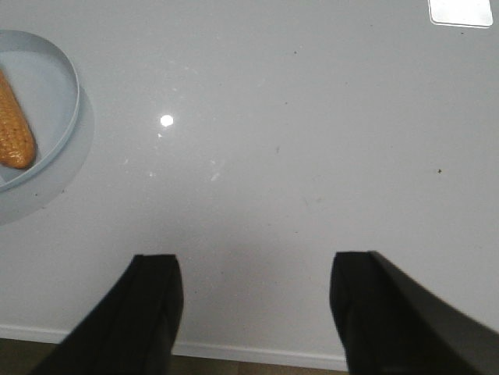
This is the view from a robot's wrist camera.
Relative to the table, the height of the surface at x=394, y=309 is 24 centimetres.
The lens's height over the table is 33 centimetres.
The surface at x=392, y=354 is 25 centimetres above the table.
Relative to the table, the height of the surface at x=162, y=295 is 23 centimetres.
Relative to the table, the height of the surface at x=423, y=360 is 25 centimetres.
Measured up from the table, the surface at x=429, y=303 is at 24 centimetres.
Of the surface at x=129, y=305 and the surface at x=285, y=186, the surface at x=285, y=186 is lower.
